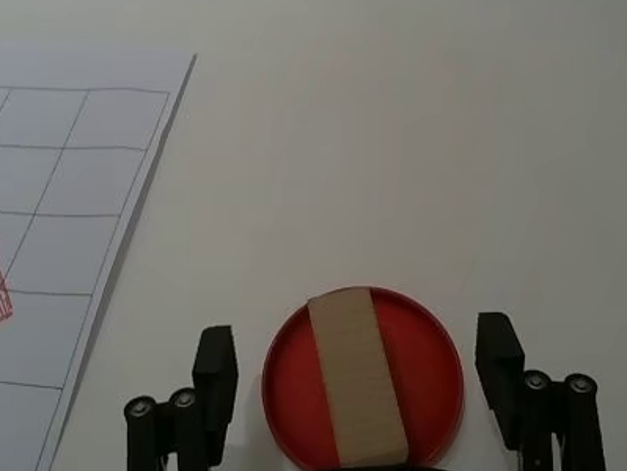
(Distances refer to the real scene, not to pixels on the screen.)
how far away is the spot at (531,427) from the spot at (25,259)
Answer:
19.5cm
Where in the image do you see a stamp, and how far from the camera (in cm)?
Answer:
(359,383), 17.0cm
